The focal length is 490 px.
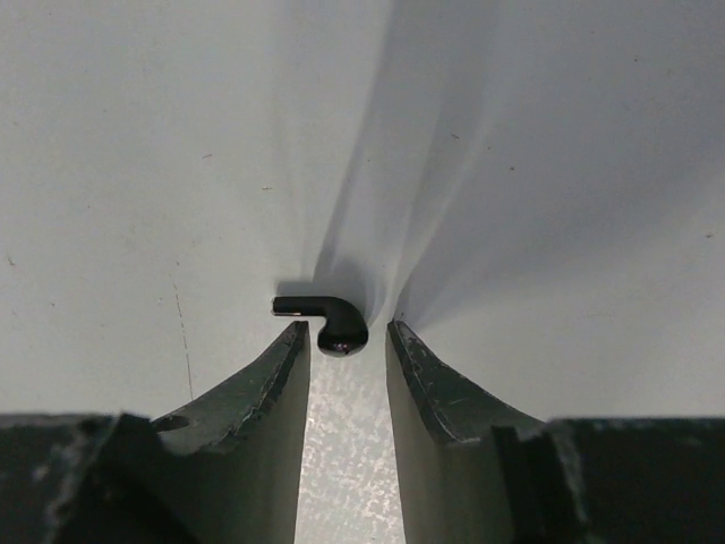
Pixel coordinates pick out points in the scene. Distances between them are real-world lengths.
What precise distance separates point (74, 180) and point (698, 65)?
166mm

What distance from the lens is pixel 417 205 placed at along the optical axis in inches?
5.10

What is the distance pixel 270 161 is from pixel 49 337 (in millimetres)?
122

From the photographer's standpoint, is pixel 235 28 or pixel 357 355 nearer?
pixel 235 28

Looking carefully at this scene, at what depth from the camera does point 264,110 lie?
0.13 m

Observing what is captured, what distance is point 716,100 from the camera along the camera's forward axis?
0.10 metres

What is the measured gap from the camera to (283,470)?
88 mm

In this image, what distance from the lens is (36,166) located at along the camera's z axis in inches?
5.83

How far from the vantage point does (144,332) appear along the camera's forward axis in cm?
17.2

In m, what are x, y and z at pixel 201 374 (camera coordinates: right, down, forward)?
(-0.059, 0.037, 0.176)

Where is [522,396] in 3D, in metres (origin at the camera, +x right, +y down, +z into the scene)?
(0.050, 0.038, 0.152)

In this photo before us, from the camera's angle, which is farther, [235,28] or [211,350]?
[211,350]

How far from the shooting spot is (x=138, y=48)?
0.12 meters

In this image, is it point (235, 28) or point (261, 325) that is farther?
point (261, 325)

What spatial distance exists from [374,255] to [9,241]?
0.424 ft

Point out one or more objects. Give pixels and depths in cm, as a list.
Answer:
- black earbud (332, 323): 14.5 cm

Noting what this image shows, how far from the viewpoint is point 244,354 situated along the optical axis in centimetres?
16.7

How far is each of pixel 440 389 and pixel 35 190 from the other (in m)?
0.14
